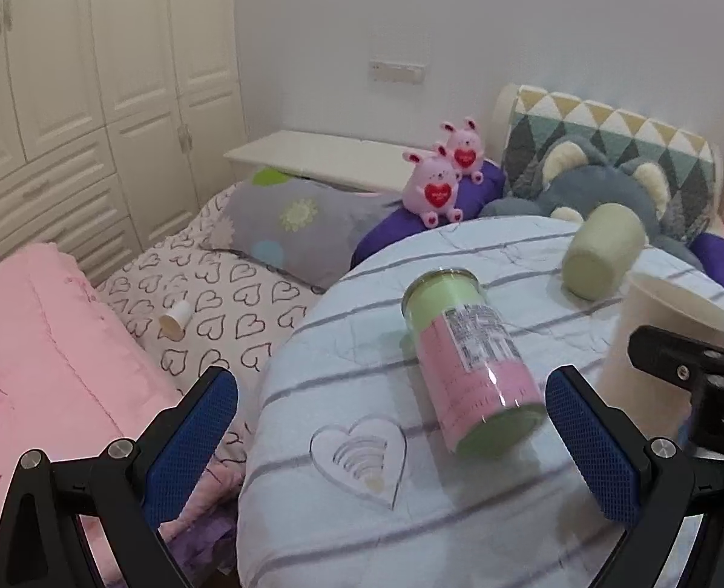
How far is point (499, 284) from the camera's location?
1.163 ft

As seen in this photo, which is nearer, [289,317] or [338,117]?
[289,317]

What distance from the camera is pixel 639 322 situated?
0.130m

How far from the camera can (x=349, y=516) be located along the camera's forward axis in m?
0.195

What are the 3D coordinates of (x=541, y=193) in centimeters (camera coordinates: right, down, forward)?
(45.3, -25.0, 84.3)

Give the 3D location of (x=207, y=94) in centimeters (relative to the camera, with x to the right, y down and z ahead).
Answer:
(-77.1, -93.9, 151.1)

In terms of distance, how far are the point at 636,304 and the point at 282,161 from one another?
4.418 feet

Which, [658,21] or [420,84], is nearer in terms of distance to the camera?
[658,21]

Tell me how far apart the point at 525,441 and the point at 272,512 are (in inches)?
6.78

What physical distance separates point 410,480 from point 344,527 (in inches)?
2.00

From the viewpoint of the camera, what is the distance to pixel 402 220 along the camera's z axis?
2.404ft

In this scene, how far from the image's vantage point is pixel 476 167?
864mm

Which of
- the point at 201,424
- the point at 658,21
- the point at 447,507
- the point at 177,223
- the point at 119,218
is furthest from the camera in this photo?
the point at 177,223

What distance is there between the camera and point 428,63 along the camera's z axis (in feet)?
3.670

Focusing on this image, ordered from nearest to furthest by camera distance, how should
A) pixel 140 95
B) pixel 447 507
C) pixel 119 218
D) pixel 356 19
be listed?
pixel 447 507
pixel 356 19
pixel 140 95
pixel 119 218

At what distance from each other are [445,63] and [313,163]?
0.591 meters

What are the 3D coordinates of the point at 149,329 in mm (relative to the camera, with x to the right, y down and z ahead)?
(-572, 106, 885)

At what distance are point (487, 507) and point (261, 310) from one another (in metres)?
0.834

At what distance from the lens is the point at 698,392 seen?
0.240 ft

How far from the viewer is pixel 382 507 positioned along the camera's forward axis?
19.9 cm

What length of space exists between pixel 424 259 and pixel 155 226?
63.19 inches

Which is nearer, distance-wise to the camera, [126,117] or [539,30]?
[539,30]

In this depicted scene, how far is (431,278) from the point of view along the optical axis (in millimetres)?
273
